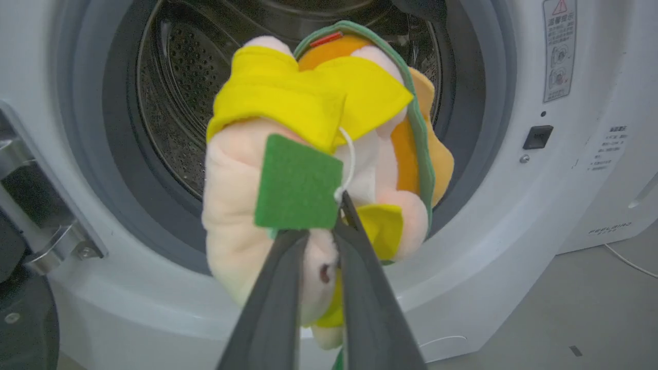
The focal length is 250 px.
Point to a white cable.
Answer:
(625, 260)

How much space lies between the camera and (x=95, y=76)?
0.486 ft

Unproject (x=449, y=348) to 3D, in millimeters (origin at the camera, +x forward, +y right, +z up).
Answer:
(433, 216, -297)

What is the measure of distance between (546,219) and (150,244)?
397mm

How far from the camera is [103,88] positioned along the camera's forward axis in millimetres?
154

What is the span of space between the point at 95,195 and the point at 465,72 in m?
0.315

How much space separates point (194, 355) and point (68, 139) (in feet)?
0.949

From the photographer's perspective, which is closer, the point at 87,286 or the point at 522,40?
the point at 522,40

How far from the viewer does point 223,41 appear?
475 millimetres

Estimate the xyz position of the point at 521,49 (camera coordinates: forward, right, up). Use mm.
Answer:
(178, 143, 95)

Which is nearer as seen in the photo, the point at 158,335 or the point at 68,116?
the point at 68,116

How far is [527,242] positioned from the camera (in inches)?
11.06

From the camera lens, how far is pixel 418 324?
0.353 meters

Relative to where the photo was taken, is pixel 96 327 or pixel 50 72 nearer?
pixel 50 72

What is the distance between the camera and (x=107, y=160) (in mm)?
178

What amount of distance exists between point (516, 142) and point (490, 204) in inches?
2.91

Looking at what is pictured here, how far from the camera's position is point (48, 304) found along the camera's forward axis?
7.37 inches

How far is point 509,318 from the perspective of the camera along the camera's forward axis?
553mm
